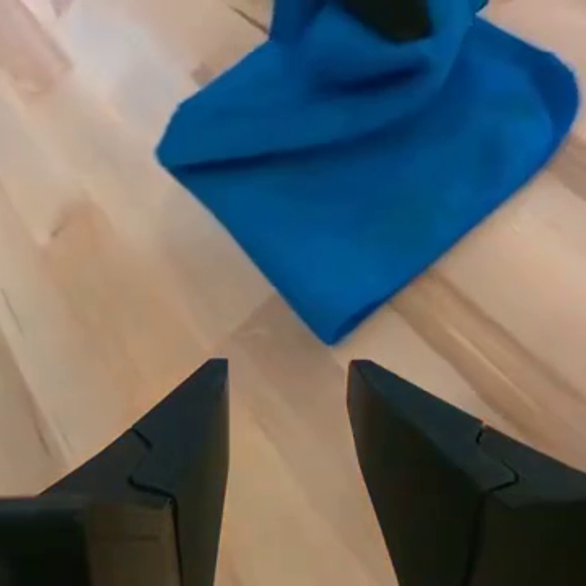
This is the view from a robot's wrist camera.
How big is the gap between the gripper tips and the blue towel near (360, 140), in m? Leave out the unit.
0.166

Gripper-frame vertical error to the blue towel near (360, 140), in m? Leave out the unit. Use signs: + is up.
0.035

